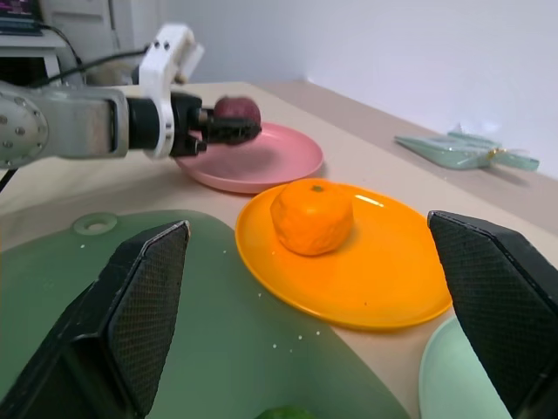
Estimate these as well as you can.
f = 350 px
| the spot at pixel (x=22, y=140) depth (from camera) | 242 mm. |
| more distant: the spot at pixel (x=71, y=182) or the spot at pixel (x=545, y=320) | The spot at pixel (x=71, y=182). |
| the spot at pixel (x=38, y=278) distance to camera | 246 mm. |
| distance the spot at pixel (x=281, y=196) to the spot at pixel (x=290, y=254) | 50 mm. |
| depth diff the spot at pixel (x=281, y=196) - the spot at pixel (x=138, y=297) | 222 mm. |
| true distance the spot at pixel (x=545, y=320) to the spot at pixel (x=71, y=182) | 402 mm. |
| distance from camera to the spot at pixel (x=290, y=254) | 297 mm. |
